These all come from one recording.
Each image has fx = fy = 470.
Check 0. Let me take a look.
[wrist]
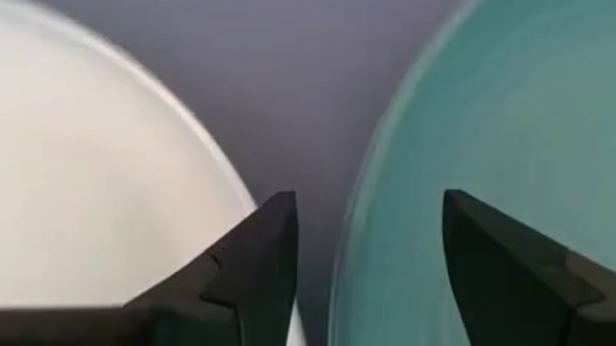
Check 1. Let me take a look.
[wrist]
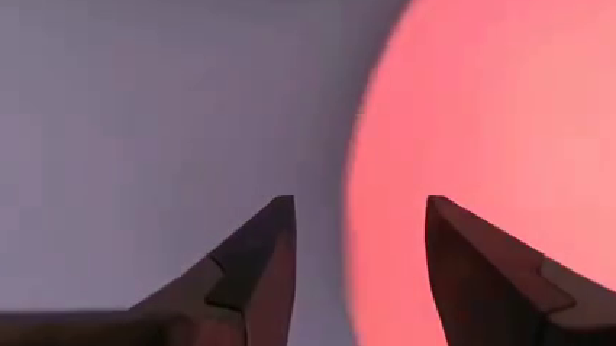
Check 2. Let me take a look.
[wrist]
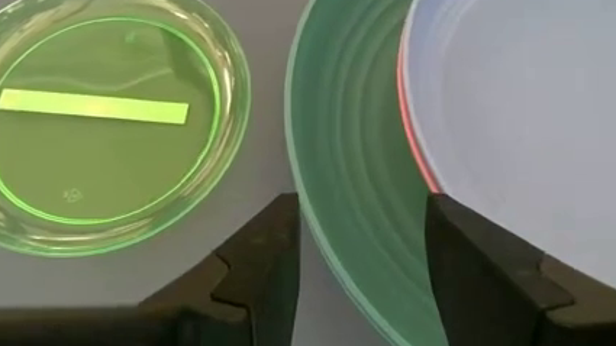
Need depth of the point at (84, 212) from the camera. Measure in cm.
around 21.5 centimeters
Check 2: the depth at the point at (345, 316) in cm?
around 19.8 centimeters
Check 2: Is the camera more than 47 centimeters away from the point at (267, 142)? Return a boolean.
false
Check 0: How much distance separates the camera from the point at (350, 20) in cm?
around 14.5 centimeters
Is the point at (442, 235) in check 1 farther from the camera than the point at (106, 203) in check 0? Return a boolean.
false
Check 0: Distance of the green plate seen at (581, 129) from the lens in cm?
around 14.3 centimeters
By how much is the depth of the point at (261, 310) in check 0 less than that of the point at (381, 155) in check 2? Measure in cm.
11.9 centimeters
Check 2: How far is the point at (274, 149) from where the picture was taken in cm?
around 22.6 centimeters
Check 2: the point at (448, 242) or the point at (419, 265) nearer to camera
the point at (448, 242)
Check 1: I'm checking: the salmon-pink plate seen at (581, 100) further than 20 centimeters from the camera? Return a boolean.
false
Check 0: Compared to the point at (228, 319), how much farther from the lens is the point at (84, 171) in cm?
around 7.5 centimeters
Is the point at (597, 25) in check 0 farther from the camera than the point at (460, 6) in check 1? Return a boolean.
true
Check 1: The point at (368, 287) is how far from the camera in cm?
around 13.2 centimeters
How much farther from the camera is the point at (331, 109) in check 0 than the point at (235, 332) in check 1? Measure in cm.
8.6 centimeters
